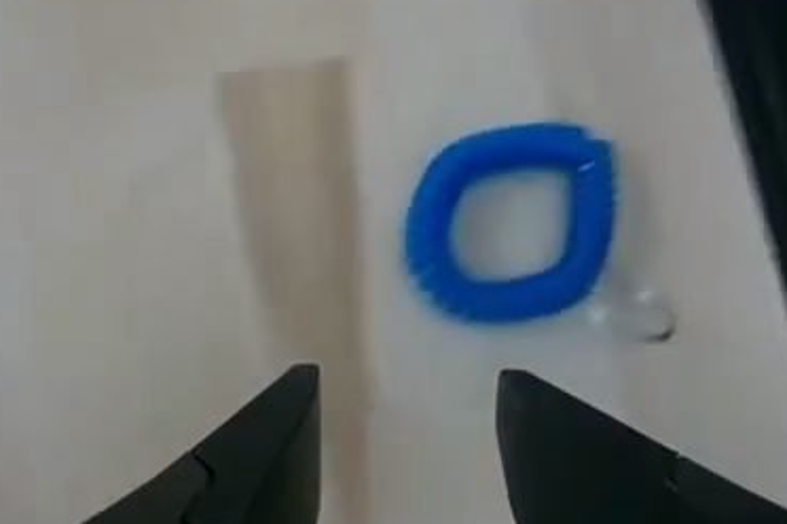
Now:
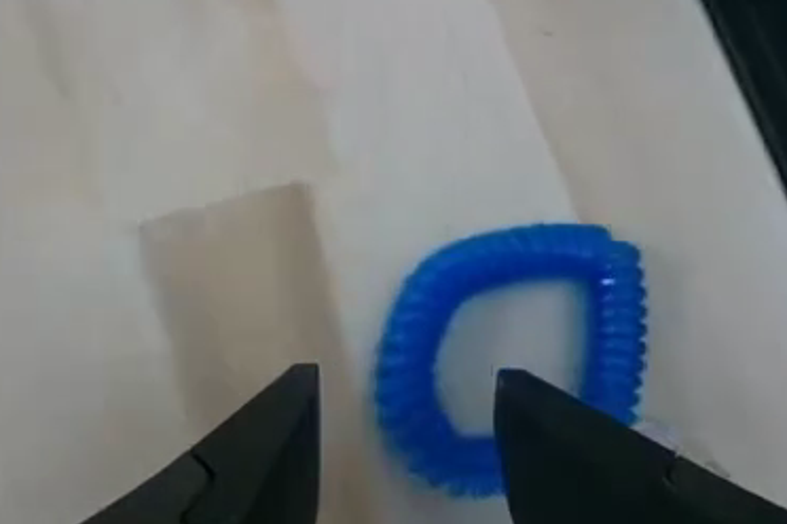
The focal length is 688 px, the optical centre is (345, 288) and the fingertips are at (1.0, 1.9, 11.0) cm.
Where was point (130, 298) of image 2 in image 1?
[208, 150]
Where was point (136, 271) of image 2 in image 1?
[214, 118]
